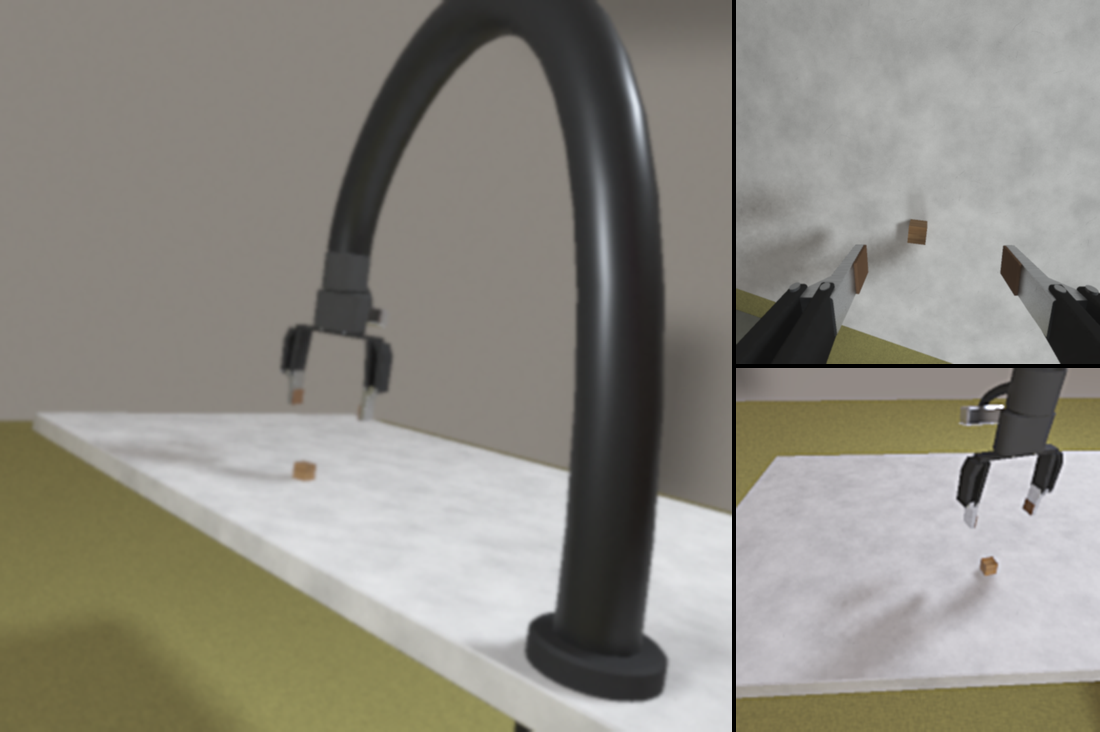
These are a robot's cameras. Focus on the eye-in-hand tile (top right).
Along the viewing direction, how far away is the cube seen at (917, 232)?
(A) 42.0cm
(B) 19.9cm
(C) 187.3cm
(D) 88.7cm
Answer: (B) 19.9cm
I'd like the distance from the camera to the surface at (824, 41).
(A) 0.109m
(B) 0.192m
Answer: (B) 0.192m
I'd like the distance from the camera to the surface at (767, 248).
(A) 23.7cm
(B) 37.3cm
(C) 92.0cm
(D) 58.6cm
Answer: (A) 23.7cm
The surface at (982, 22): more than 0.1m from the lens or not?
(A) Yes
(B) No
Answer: (A) Yes
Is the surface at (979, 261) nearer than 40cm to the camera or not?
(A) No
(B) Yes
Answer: (B) Yes
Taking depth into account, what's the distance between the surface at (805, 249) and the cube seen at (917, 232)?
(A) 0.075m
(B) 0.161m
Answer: (B) 0.161m
